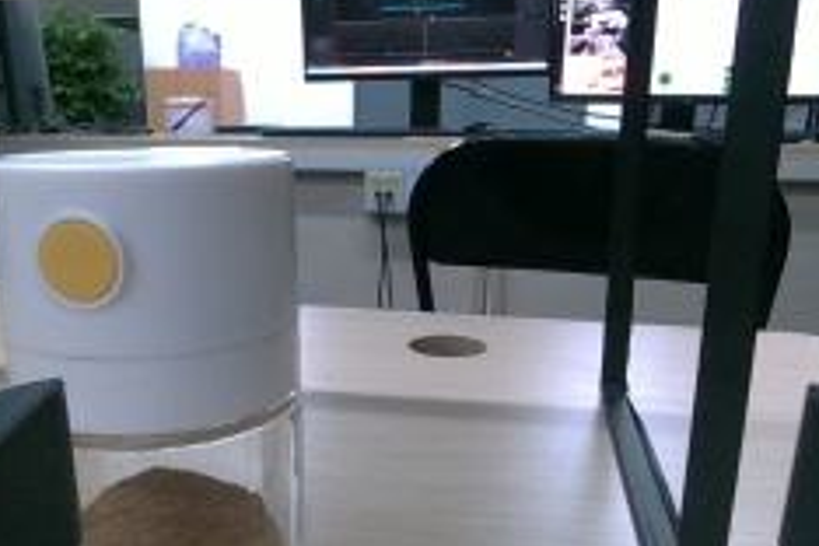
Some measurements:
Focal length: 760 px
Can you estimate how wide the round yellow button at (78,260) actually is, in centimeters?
Around 1.4 centimeters, I'd say.
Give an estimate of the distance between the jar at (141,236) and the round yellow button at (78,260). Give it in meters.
It's about 0.011 meters.
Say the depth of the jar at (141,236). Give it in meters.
Maybe 0.128 meters.
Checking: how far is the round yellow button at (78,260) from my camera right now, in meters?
Estimated at 0.128 meters.
